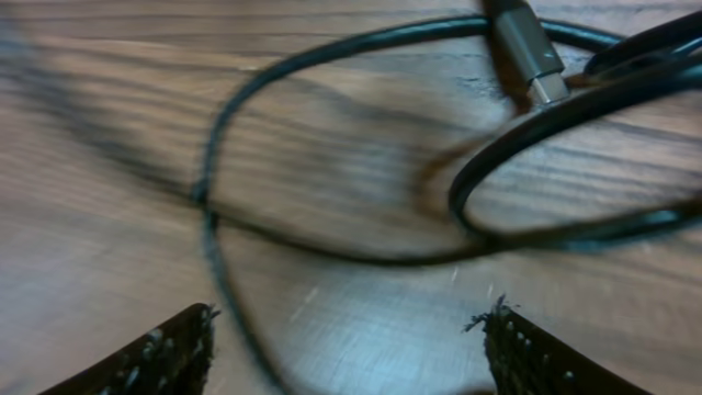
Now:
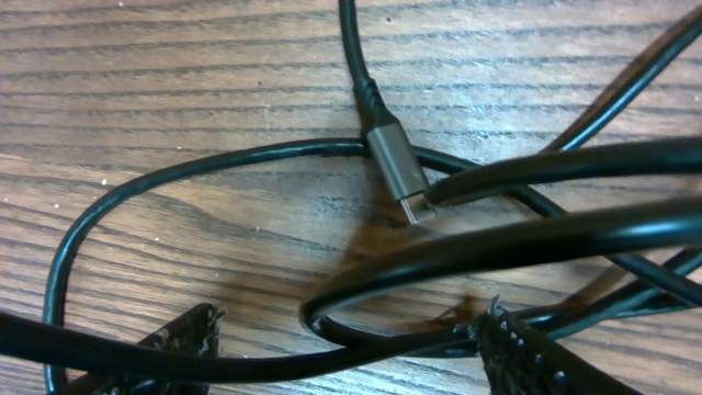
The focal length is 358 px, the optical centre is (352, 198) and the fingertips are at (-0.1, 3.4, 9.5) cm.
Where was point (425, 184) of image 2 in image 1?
[557, 64]
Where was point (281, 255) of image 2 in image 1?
[417, 135]
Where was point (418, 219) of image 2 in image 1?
[550, 98]
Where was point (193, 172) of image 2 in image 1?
[334, 55]
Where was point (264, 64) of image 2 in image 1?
out of view
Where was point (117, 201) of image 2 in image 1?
[263, 84]
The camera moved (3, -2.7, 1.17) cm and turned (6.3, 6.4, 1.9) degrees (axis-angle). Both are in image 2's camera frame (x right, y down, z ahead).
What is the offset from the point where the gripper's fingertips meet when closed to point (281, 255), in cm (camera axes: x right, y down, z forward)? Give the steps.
Match in image 1: (417, 135)
Lens distortion: small
Without the rotation = (417, 135) rotated by (-6.3, -6.4, -1.9) degrees = (374, 174)
Shift in x = 374 - 281 = 93 px
Pixels from centre = 374 - 352 = 22 px
Depth = (focal length * move right - pixels from centre * move ahead) / shift = (358 * 3 - 22 * 1.17) / 93 = (1074 - 25.74) / 93 = 1048.26 / 93 = 11.3 cm
Right of the camera = (x - centre x) * depth / focal length = (281 - 352) * 11.3 / 358 = -2.2 cm
Down from the camera = (y - centre y) * depth / focal length = (255 - 198) * 11.3 / 358 = 1.8 cm
From the fingertips = (right, down, depth) - fingertips = (-2.2, 1.8, 11.3) - (-0.1, 3.4, 9.5) = (-2.1, -1.6, 1.8) cm
Between the fingers? no
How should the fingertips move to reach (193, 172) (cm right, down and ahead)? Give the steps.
Match in image 1: (334, 55)
Lens distortion: small
Without the rotation = (334, 55) rotated by (-6.3, -6.4, -1.9) degrees = (291, 99)
Shift in x = 291 - 193 = 98 px
Pixels from centre = 291 - 352 = -61 px
Depth = (focal length * move right - pixels from centre * move ahead) / shift = (358 * 3 - (-61) * 1.17) / 98 = (1074 - (-71.37)) / 98 = 1145.37 / 98 = 11.7 cm
Right of the camera = (x - centre x) * depth / focal length = (193 - 352) * 11.7 / 358 = -5.2 cm
Down from the camera = (y - centre y) * depth / focal length = (172 - 198) * 11.7 / 358 = -0.8 cm
From the fingertips = (right, down, depth) - fingertips = (-5.2, -0.8, 11.7) - (-0.1, 3.4, 9.5) = (-5.1, -4.2, 2.2) cm
Between the fingers? no
